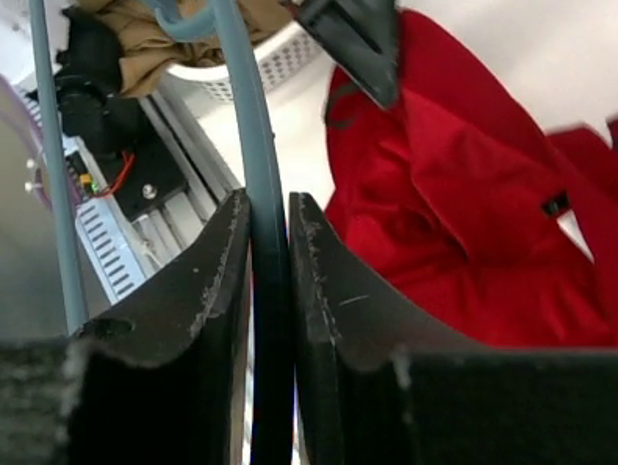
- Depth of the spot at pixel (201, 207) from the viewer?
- 51.8 cm.
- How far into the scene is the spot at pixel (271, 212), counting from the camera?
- 14.1 cm.
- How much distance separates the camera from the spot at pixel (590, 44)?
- 53.4 cm.
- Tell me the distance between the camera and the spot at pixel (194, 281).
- 9.6 cm.
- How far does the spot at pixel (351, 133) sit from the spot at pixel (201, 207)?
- 15.6 cm.
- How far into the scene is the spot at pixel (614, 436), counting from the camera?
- 3.9 cm.
